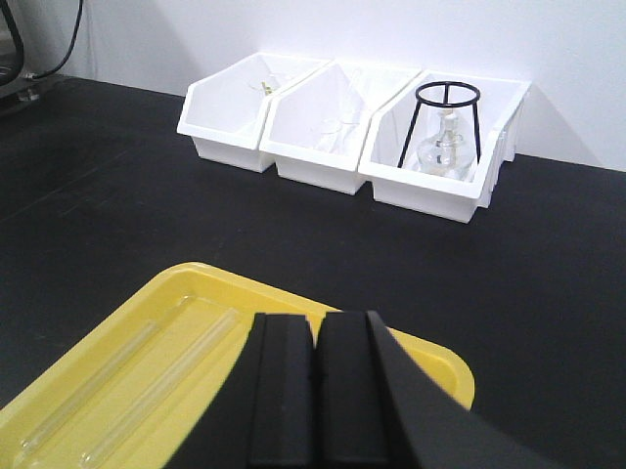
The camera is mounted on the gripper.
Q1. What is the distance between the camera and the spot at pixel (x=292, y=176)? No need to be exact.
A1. About 0.71m from the camera.

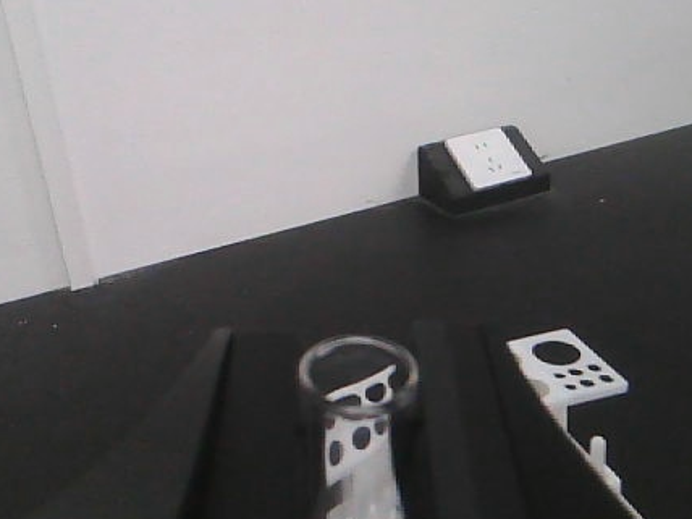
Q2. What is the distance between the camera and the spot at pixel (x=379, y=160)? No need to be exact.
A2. About 1.00m from the camera.

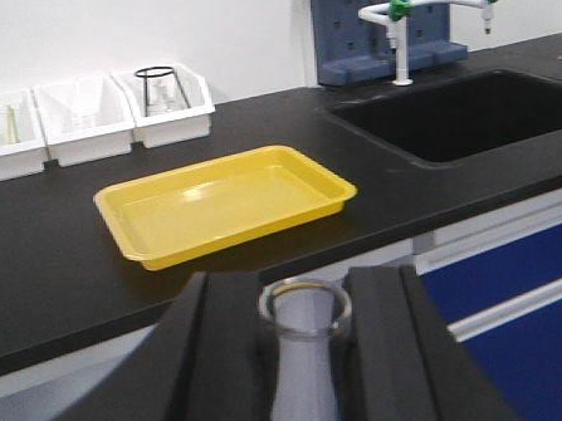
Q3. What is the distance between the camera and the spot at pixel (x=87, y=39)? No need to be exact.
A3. About 1.29m from the camera.

